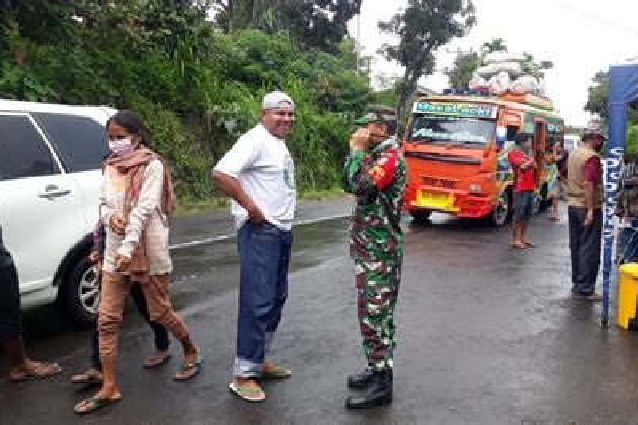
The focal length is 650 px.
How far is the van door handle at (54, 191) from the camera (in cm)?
482.0
